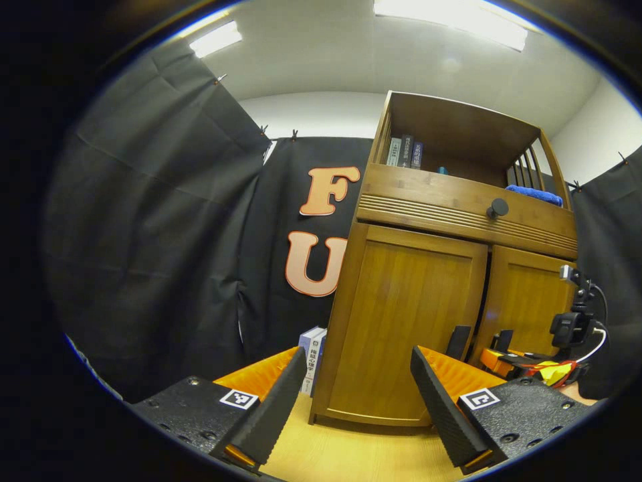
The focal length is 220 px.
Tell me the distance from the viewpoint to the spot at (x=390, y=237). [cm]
34.2 centimeters
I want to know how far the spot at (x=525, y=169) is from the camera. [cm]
49.1 centimeters
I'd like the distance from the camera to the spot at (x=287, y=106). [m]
1.566 meters
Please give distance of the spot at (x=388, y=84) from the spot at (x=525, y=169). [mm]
1587 millimeters
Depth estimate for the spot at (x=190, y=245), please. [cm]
76.7 centimeters
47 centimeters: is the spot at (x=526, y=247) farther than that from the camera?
no
